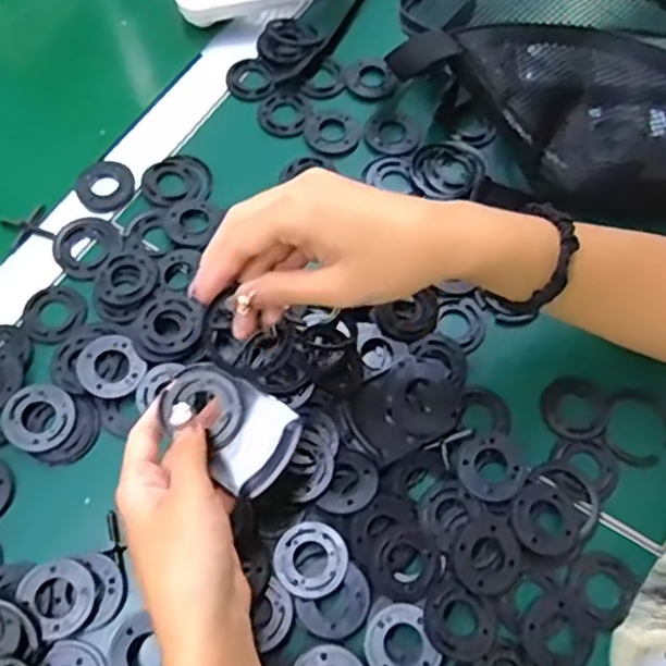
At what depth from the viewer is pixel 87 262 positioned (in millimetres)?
509

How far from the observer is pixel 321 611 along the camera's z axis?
0.421 metres

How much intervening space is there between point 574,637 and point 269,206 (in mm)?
308

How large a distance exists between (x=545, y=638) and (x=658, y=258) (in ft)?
0.760

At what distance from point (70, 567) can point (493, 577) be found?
0.254 m

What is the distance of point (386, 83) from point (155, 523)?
0.403 m

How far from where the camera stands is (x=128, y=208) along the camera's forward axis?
52.7 cm

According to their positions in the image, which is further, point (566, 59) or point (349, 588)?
point (566, 59)

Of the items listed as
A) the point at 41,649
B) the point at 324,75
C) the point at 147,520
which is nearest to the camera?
the point at 147,520

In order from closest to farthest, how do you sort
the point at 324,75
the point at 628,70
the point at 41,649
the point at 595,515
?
1. the point at 41,649
2. the point at 595,515
3. the point at 628,70
4. the point at 324,75

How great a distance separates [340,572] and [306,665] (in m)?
0.054

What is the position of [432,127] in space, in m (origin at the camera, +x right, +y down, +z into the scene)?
(0.081, -0.167, 0.564)

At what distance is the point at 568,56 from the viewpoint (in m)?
0.496

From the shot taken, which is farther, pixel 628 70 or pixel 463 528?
pixel 628 70

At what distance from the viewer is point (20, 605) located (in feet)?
1.309

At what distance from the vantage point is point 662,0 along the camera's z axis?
50.4 cm

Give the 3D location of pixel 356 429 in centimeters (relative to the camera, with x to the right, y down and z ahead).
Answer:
(1.5, 6.2, 44.8)

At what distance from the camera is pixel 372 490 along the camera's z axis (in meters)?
0.434

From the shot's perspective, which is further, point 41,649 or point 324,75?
point 324,75

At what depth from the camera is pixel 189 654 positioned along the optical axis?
32.3 centimetres

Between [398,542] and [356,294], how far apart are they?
0.162 m

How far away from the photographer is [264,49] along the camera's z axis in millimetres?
585

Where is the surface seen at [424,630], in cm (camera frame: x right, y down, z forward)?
(5.3, 17.2, 40.2)
